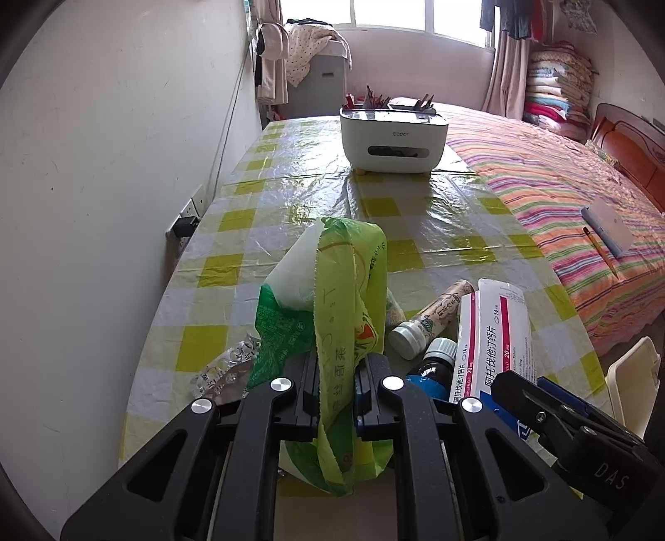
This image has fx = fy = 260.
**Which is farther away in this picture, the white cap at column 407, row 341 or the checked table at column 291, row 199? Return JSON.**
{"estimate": "checked table"}

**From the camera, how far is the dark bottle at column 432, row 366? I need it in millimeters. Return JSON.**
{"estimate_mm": 180}

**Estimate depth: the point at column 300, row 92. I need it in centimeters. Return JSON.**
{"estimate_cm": 158.0}

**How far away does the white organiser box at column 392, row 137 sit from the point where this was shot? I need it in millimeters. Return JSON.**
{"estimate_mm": 390}

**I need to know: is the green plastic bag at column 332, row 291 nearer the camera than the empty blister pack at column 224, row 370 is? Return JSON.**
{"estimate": true}

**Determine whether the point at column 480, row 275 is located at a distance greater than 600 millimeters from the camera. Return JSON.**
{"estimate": false}

